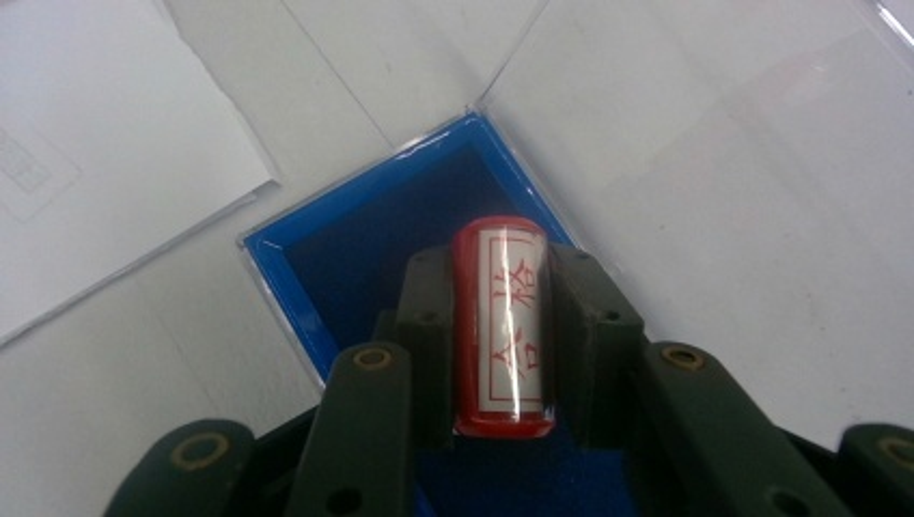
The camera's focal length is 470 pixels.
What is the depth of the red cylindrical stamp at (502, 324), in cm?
9.1
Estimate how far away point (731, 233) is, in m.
0.163
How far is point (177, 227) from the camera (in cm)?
14.7
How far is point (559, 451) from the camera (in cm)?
12.9
